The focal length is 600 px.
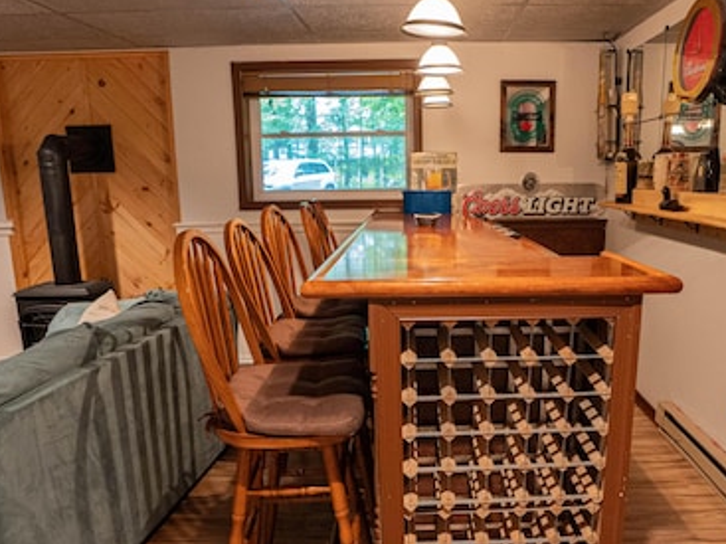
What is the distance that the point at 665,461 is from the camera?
8.72 feet

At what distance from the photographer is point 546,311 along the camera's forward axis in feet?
4.20

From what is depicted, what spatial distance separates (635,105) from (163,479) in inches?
120

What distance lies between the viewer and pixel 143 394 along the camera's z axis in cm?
218

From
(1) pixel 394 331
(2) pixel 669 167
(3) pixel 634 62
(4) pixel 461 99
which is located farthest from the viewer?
(4) pixel 461 99

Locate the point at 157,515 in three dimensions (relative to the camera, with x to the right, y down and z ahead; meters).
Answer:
(-0.75, 0.91, 2.28)

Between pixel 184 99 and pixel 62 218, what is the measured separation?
44.9 inches

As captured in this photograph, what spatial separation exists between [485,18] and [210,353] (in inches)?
112

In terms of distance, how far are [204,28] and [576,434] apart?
3.33 meters

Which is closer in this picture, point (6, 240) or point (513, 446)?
point (513, 446)

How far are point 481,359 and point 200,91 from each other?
365cm

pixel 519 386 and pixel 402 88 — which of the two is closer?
pixel 519 386

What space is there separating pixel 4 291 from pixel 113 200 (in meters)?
1.07

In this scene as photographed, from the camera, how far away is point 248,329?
187cm

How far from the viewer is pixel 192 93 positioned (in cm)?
438

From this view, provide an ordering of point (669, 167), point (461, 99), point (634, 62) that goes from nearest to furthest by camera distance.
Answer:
point (669, 167) → point (634, 62) → point (461, 99)

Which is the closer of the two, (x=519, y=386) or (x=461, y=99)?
(x=519, y=386)

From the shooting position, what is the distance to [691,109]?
8.82 feet

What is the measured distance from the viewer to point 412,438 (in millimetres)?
1365

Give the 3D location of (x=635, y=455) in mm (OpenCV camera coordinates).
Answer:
(1343, 903, 2756)

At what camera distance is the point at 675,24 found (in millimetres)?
2906

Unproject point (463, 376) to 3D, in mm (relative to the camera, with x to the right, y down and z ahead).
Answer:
(336, 344, 1913)

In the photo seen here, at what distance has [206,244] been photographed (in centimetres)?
171
